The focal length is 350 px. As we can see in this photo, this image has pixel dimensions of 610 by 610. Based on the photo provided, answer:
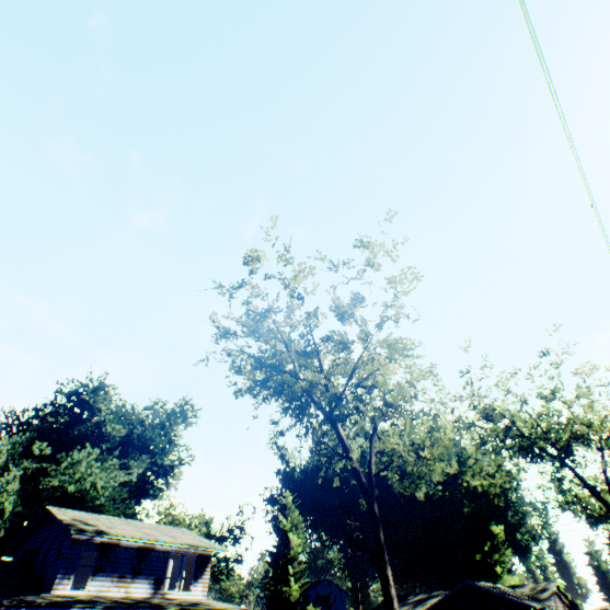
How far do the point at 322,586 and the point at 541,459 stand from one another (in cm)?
4642

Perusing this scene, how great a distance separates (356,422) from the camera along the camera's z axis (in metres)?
24.8

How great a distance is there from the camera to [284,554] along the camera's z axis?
4655cm

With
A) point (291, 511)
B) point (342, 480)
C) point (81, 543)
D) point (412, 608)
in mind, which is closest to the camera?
point (81, 543)

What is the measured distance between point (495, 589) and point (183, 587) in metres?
29.5

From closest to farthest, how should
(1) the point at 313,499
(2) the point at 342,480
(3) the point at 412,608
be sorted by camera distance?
1. (3) the point at 412,608
2. (2) the point at 342,480
3. (1) the point at 313,499

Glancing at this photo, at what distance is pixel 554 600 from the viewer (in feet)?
118

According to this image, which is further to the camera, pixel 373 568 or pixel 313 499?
pixel 373 568

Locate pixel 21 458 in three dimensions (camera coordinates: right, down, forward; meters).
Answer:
(-29.69, 16.39, 37.01)

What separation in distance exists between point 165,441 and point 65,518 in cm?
2196

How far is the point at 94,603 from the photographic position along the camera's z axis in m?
16.9

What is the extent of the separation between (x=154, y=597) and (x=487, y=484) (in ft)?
164

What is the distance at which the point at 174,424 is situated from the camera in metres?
45.9

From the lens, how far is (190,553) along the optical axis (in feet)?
82.9

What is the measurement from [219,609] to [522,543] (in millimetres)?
67995

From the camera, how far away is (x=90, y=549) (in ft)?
69.7

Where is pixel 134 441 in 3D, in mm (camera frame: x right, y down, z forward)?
(-20546, 16869, 42391)

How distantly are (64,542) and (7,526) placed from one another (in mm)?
17787

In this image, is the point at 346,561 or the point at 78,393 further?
the point at 346,561

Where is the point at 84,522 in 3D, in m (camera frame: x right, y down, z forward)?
(-14.05, 14.13, 22.46)

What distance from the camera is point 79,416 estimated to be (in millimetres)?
45520

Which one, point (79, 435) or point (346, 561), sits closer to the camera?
point (79, 435)

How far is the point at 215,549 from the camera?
25.5m
